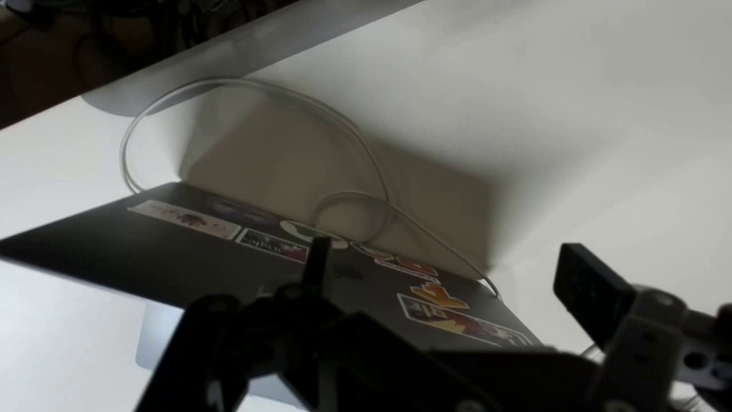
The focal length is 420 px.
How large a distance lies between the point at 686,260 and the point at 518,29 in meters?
0.283

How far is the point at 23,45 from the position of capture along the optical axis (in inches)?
40.38

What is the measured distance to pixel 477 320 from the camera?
28.9 cm

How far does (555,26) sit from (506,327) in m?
0.235

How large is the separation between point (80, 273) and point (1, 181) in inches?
11.50

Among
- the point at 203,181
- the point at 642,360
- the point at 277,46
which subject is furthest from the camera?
the point at 203,181

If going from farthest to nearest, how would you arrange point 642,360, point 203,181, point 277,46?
point 203,181 > point 277,46 > point 642,360

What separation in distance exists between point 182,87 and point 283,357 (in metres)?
0.295

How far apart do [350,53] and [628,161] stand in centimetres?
26.0

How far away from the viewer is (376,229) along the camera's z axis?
0.392m

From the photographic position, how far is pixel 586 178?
14.84 inches

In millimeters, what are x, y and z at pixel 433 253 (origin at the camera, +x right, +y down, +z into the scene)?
(63, 44, 402)

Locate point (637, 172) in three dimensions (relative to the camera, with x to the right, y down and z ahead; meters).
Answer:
(0.241, -0.032, 0.375)

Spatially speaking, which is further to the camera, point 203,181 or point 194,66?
point 203,181

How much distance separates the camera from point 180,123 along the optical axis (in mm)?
354

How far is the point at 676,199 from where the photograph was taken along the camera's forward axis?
15.20 inches

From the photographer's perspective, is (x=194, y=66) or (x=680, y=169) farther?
(x=680, y=169)

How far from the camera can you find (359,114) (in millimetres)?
352

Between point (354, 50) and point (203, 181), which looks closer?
point (354, 50)

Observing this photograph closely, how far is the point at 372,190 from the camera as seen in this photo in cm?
37.8

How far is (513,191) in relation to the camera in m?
0.380

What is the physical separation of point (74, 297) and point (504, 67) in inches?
17.96

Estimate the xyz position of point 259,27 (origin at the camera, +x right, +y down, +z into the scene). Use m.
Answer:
(-0.085, -0.141, 0.328)
